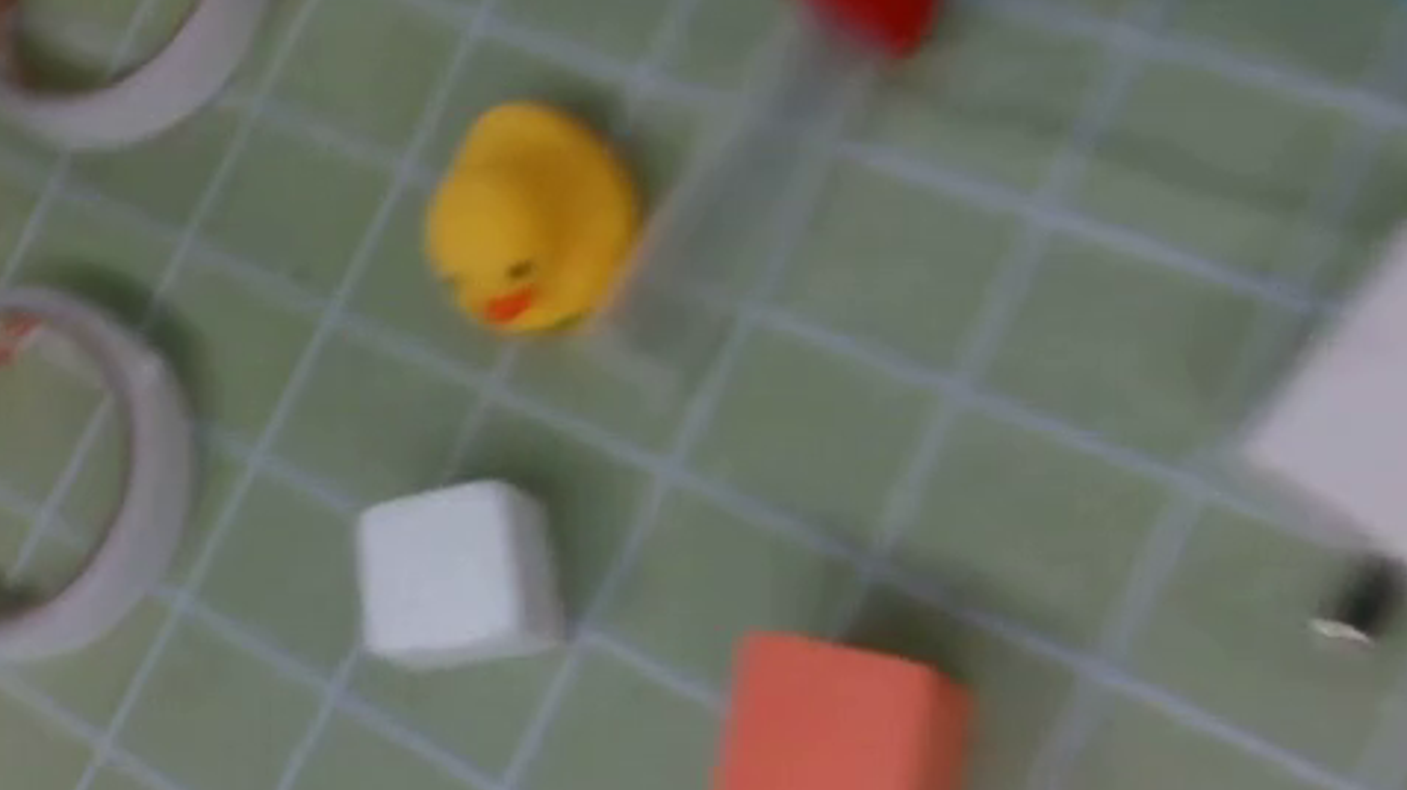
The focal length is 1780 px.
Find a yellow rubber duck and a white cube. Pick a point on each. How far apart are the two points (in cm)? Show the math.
Yellow rubber duck: at (535, 213), depth: about 37.8 cm
White cube: at (455, 573), depth: about 37.2 cm
Difference in the image plane: about 7.8 cm
Depth difference = 37.8 - 37.2 = 0.6 cm
Distance = sqrt(difference in the image plane^2 + depth difference^2) = sqrt(7.8^2 + 0.6^2) = 7.8 cm
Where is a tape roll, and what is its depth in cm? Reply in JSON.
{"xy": [107, 116], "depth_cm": 45.8}
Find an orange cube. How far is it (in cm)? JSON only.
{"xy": [842, 738], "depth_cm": 32.4}
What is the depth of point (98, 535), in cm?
44.4
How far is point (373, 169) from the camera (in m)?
0.435
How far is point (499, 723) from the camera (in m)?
0.391
